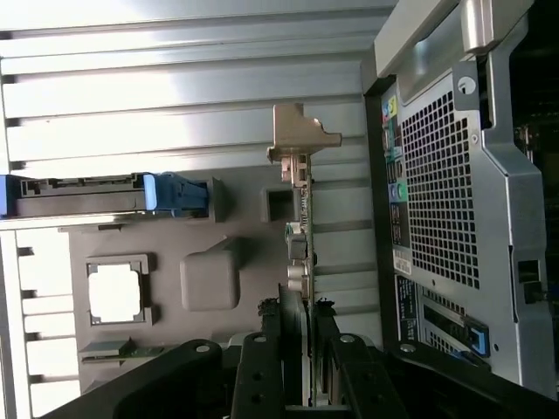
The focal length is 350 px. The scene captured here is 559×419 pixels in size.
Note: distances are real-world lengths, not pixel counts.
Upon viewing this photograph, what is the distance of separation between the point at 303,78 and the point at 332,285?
195 millimetres

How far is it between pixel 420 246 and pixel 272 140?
158 millimetres

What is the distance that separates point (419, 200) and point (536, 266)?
0.321 feet

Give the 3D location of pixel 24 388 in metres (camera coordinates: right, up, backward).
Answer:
(-0.237, -0.163, -0.319)

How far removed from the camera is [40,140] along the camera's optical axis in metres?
0.32

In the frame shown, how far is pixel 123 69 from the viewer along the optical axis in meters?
0.32

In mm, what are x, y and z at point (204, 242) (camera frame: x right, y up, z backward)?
(-67, -26, -314)

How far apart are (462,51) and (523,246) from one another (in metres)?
0.10

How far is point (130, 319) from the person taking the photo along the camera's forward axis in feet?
0.98

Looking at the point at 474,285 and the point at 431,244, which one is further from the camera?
the point at 431,244

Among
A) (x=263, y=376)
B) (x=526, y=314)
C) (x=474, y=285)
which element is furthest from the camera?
(x=474, y=285)

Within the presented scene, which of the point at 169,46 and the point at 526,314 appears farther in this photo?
the point at 169,46

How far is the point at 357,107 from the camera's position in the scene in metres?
0.32

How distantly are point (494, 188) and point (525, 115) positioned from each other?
0.649 feet

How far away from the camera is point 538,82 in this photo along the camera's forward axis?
0.989ft

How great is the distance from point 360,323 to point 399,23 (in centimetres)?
24.9

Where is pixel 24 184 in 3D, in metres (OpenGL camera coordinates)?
(-0.122, 0.014, -0.164)

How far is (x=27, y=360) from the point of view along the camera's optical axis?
0.32 m

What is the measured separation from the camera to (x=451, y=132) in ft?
0.64

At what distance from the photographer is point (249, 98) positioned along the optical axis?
318 millimetres

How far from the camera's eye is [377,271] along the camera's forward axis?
0.31m

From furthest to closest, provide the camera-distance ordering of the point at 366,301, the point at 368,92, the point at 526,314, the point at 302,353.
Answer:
the point at 366,301, the point at 368,92, the point at 526,314, the point at 302,353
